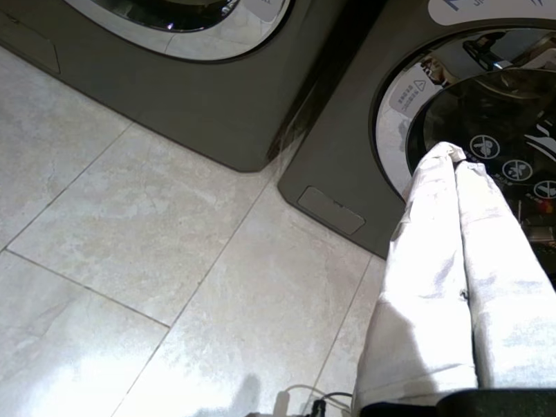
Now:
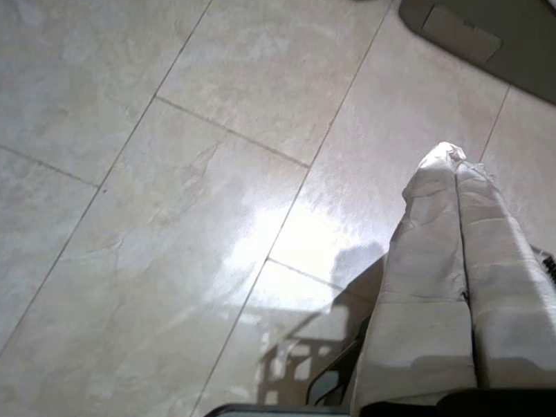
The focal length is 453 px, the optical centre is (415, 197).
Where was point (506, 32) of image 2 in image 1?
[368, 213]
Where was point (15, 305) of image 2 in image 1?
out of view
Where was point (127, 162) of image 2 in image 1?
out of view
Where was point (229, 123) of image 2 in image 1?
[88, 280]
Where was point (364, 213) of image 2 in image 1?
[223, 375]
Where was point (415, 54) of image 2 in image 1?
[290, 222]
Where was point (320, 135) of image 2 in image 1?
[186, 294]
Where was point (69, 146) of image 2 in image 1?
out of view
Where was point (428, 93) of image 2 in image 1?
[298, 258]
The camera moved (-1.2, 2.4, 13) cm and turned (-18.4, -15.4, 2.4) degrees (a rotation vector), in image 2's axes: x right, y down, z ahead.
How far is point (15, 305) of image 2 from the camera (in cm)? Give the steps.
Match in image 1: out of view, so can't triangulate
Depth ~ 83.1 cm
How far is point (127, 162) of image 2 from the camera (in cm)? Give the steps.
Match in image 1: out of view, so can't triangulate
Depth ~ 90.3 cm
